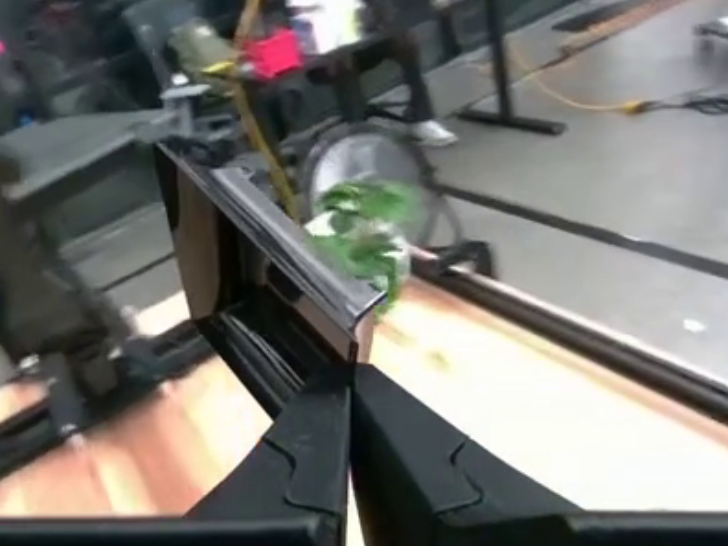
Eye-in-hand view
what depth is the surface at (381,486) at
[millimeters]
79
What's the range from the camera to the black plate at pixel (258,293) (millimeters)?
122
Taking 5000 millimetres as the threshold, is the surface at (467,228) beyond it from the camera? Return a boolean.
false
Compute the depth of the surface at (131,210) in camera coordinates. [millimeters]
3586
Measure the straight-line distance from the surface at (131,210) to the black plate at pixel (258,293). [millimeters]
3769
